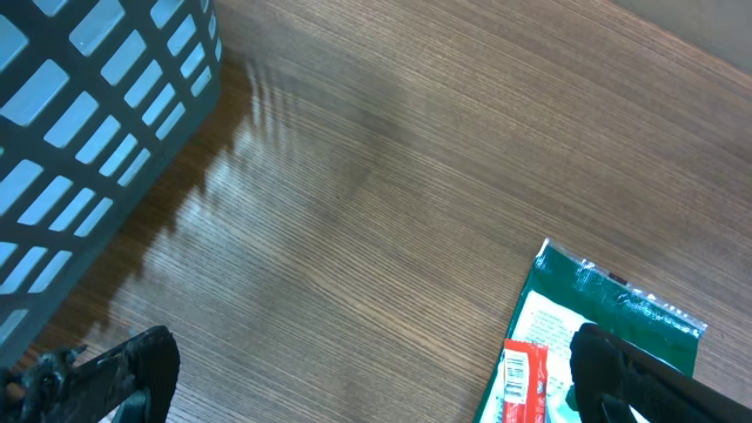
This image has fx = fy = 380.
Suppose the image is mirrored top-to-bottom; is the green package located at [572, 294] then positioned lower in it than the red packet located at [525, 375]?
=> yes
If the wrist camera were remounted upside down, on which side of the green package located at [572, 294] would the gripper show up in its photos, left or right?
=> right
